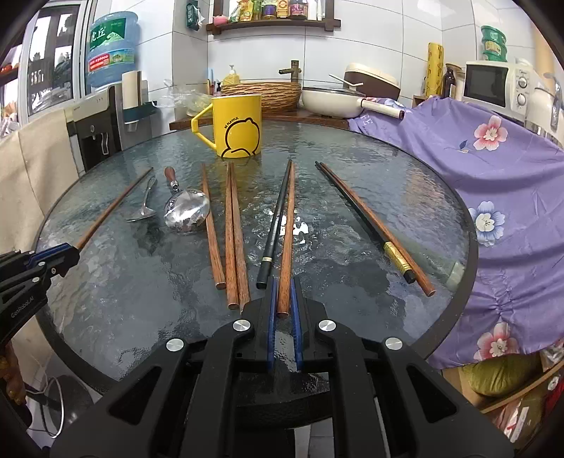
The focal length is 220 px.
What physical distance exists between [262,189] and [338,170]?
0.419 feet

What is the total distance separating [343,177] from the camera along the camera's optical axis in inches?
11.31

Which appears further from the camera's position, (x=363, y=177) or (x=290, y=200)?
(x=363, y=177)

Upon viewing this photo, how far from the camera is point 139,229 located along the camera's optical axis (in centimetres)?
18.3

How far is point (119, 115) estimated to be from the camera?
0.643 m

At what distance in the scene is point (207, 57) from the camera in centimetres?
98.5

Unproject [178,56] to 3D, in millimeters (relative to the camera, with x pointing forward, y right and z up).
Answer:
(730, -509, 843)

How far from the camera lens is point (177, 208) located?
0.615ft

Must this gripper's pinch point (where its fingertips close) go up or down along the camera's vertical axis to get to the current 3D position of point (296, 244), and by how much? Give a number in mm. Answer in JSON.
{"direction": "up", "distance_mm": 23}

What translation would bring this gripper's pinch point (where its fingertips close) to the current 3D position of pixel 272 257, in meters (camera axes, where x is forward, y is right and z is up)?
(0.029, -0.008, 0.015)

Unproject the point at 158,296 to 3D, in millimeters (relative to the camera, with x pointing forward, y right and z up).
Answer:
(124, -83, -47)

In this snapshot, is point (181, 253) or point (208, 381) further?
point (181, 253)

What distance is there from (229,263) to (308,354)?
91 millimetres

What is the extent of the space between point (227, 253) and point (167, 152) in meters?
0.376

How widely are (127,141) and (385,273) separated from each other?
3.516 feet

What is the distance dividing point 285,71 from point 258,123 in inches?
34.99

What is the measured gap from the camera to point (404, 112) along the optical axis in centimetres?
64.5

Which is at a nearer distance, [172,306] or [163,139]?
[172,306]

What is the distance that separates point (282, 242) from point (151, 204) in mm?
167

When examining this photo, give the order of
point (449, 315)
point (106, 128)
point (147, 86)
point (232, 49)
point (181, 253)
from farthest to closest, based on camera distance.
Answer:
point (232, 49)
point (147, 86)
point (106, 128)
point (181, 253)
point (449, 315)

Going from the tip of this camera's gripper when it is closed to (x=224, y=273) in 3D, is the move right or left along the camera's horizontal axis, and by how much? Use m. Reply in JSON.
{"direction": "left", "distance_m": 0.040}

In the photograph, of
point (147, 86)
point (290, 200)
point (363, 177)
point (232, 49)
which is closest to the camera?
point (290, 200)

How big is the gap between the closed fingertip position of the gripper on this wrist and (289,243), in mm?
46

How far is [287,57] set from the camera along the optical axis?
0.979 m

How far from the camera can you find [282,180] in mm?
272

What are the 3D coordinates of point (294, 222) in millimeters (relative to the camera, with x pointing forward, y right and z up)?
(196, 12, 4)

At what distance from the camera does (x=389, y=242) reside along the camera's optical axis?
165 mm
